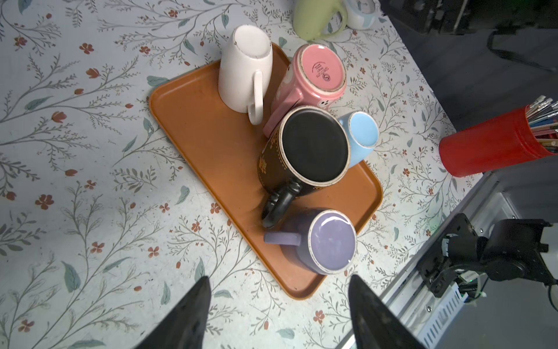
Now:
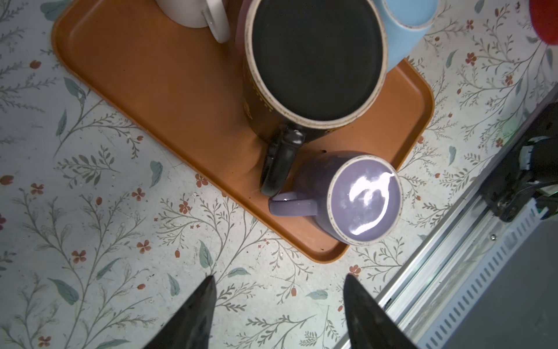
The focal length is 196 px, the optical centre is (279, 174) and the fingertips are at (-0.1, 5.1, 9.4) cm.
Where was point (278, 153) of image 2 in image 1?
[282, 195]
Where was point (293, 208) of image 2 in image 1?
[282, 238]
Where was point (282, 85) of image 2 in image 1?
[294, 157]
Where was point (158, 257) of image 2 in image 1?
[161, 264]
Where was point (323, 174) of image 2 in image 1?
[306, 219]
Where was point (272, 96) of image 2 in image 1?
[288, 161]
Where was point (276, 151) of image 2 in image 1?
[278, 195]
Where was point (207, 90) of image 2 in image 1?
[236, 149]
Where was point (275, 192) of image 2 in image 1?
[272, 224]
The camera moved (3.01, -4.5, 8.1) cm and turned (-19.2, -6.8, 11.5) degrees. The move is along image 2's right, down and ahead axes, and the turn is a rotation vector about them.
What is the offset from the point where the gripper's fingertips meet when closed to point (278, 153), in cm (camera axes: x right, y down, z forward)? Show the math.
Same point in image 1: (282, 195)
Lens distortion: small, but non-square pixels can throw off triangulation
Estimated depth ~ 15.2 cm
Right of the camera = (x - centre x) * depth / focal length = (278 - 279) * 15.2 / 196 = -0.1 cm
Down from the camera = (y - centre y) * depth / focal length = (153 - 174) * 15.2 / 196 = -1.6 cm
Offset = (right, down, depth) - fingertips = (-0.1, -1.6, 15.2) - (-0.1, 5.1, 9.4) = (0.0, -6.7, 5.8) cm
Is that point where the fingertips would close? no
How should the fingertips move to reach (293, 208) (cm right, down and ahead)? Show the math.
Same point in image 1: (282, 238)
Lens distortion: small, but non-square pixels can throw off triangulation
Estimated depth ~ 18.0 cm
Right of the camera ~ 1.3 cm
Down from the camera ~ 2.9 cm
Offset = (right, down, depth) - fingertips = (1.3, 2.9, 18.0) - (-0.1, 5.1, 9.4) = (1.4, -2.2, 8.6) cm
Is that point where the fingertips would close? no
